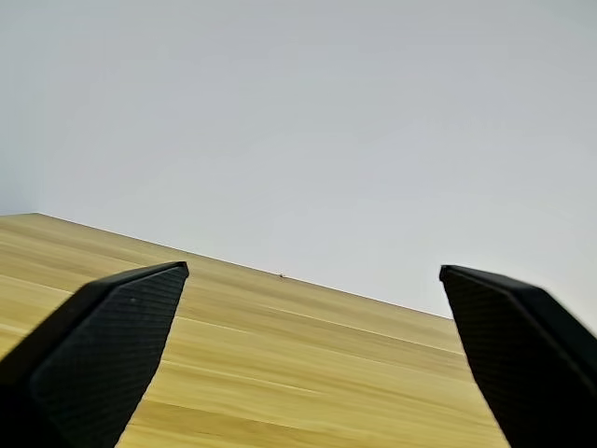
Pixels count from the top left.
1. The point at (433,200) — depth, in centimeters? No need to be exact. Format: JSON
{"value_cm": 77}
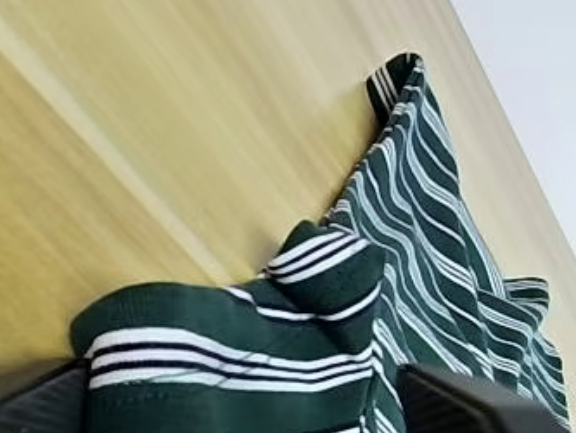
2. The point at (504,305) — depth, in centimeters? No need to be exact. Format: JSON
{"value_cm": 32}
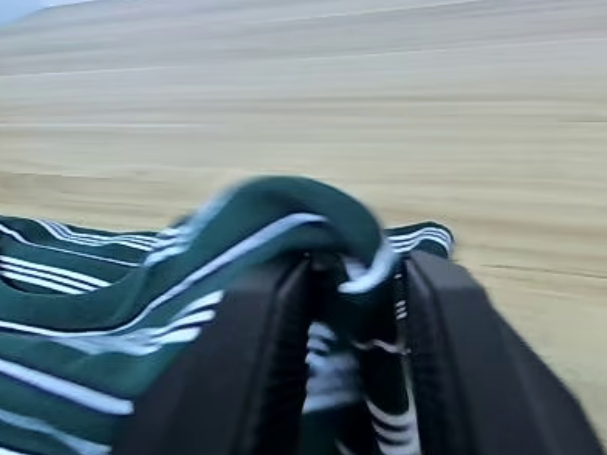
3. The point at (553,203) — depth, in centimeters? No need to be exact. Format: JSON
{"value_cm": 19}
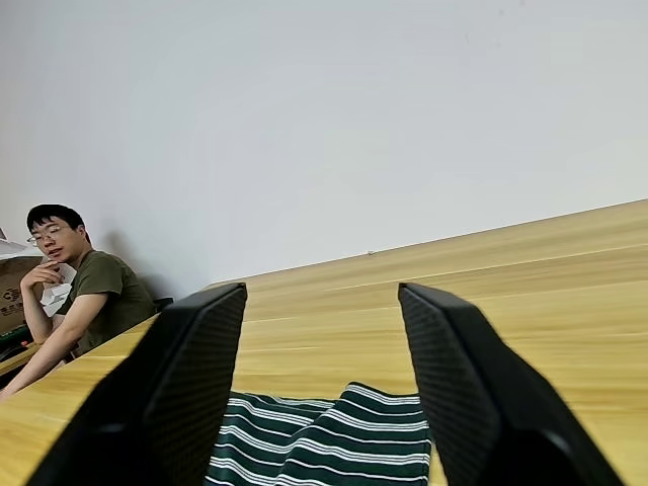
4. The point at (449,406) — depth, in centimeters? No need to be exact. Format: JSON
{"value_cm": 7}
